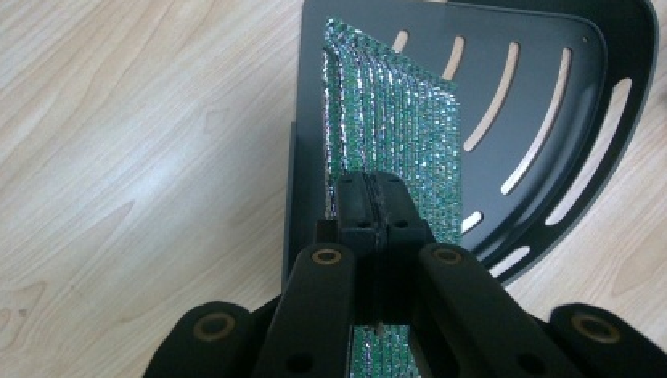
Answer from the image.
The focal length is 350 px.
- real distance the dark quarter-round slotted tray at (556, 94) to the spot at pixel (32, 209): 360 mm.
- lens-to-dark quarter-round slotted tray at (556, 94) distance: 250 mm.
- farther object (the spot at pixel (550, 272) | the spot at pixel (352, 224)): The spot at pixel (550, 272).
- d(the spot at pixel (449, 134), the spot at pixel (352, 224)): 121 mm.
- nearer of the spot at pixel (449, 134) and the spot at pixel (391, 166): The spot at pixel (391, 166).
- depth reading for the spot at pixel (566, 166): 245 mm.
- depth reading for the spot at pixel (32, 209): 216 mm.
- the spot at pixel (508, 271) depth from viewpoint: 211 mm.
